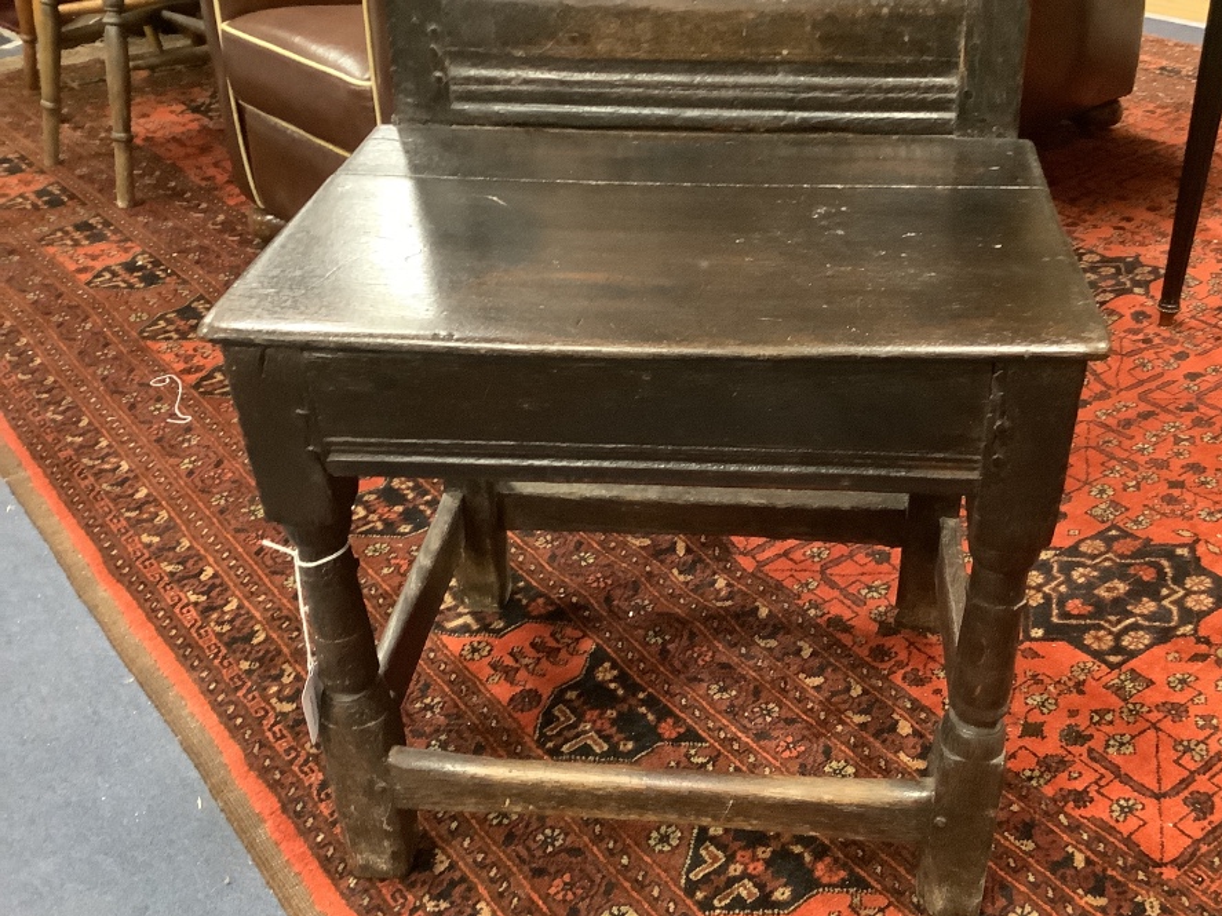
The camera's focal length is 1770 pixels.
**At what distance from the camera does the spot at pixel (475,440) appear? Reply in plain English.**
The distance from the camera to the spot at pixel (475,440) comes out to 1.18m.

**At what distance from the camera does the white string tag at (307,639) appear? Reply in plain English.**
The distance from the camera to the white string tag at (307,639) comes out to 1.33m.

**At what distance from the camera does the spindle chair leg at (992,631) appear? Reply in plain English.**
The distance from the camera to the spindle chair leg at (992,631) comes out to 1.24m.

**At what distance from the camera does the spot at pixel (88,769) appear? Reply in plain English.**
The distance from the camera to the spot at pixel (88,769) comes out to 1.54m.

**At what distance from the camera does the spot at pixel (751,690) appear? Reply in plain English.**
The distance from the camera to the spot at pixel (751,690) comes out to 1.61m.

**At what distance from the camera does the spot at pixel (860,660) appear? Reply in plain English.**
The distance from the camera to the spot at pixel (860,660) comes out to 1.64m.

